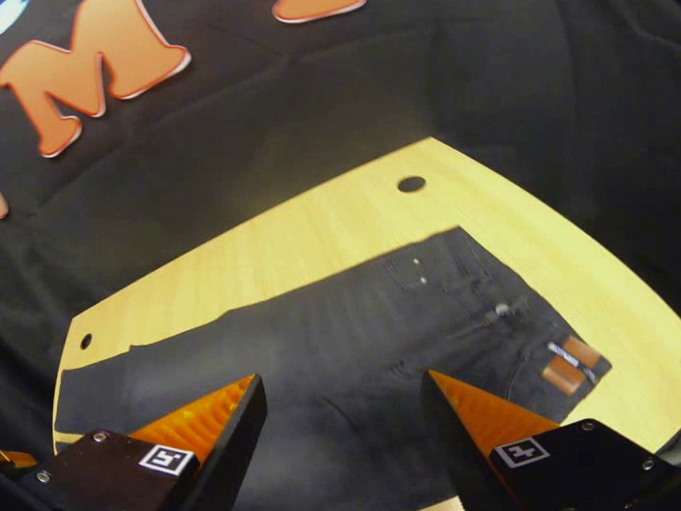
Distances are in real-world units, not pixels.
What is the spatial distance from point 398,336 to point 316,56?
50.8 centimetres

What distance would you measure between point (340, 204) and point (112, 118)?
0.469 m

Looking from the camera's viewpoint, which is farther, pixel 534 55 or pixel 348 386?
pixel 534 55

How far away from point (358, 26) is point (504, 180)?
40.2 cm

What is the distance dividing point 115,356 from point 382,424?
53.9cm

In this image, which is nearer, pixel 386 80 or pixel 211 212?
pixel 386 80

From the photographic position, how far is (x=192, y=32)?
12.54 inches

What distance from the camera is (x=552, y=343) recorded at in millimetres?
260

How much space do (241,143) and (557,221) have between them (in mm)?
549

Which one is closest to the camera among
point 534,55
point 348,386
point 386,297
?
point 348,386

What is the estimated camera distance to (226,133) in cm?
48.5

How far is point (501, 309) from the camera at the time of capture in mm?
316

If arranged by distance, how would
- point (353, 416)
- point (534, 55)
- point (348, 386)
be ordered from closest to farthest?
1. point (353, 416)
2. point (348, 386)
3. point (534, 55)

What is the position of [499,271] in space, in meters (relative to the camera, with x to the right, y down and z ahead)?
(0.201, 0.024, 0.354)

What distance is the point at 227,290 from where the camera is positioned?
1.664 feet

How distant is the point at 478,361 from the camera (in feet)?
0.919

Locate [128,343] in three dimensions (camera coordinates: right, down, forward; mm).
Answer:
(-432, 206, 502)

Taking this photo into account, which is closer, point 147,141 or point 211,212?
point 147,141

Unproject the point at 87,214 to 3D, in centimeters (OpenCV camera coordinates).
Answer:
(-53.8, -9.7, 49.2)

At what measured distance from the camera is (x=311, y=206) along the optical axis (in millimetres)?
607

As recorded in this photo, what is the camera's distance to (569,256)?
32.7cm

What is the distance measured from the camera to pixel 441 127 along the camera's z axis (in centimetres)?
61.9

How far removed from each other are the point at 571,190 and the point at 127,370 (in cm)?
115.3
